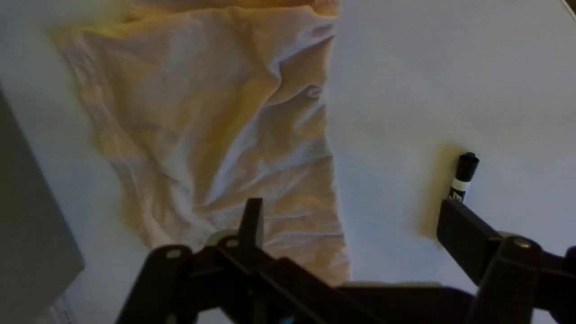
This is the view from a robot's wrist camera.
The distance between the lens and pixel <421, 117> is 32.3 cm.
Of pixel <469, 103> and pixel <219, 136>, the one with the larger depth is pixel <219, 136>.
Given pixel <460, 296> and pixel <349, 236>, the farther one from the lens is pixel <349, 236>.
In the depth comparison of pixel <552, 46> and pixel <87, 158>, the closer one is pixel <552, 46>.
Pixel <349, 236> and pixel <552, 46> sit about 27.3 cm from each other.
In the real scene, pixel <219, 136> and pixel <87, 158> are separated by 17.3 cm, point to point.
